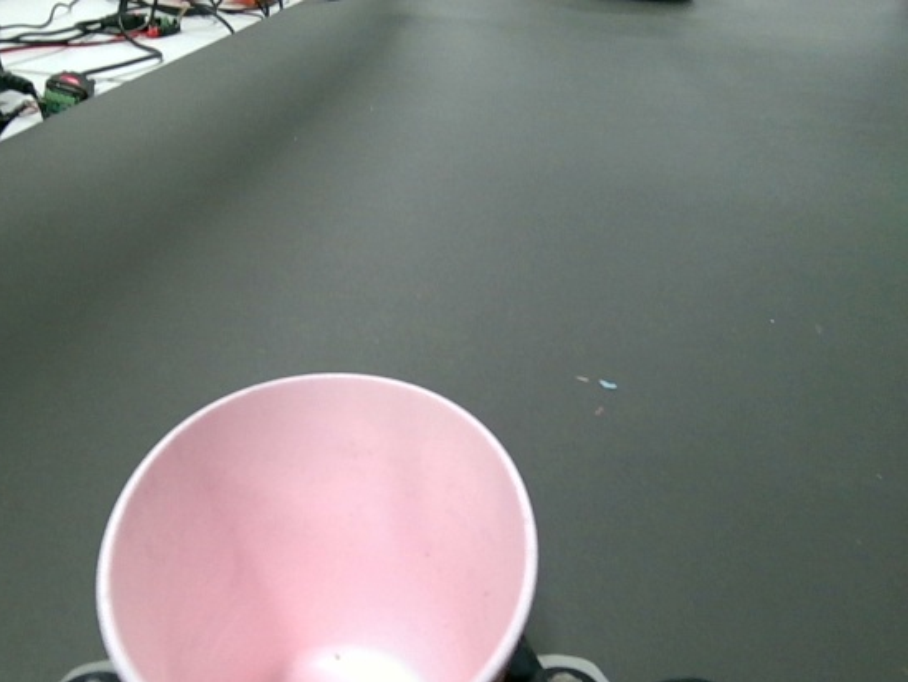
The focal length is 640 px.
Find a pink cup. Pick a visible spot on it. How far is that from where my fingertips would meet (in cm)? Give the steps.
Where the fingertips would meet: at (343, 646), depth ~ 16.4 cm
Pink cup: at (318, 575), depth ~ 15.7 cm
Ahead = object depth - fingertip depth = 15.7 - 16.4 = -0.7 cm
Right of the fingertips ~ -0.6 cm
Down from the fingertips ~ -2.0 cm
Total distance = sqrt(ahead**2 + right**2 + down**2) = sqrt((-0.7)**2 + (-0.6)**2 + (-2.0)**2) = 2.2 cm
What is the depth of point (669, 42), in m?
0.832
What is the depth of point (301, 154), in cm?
46.2
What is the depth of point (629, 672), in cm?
16.8
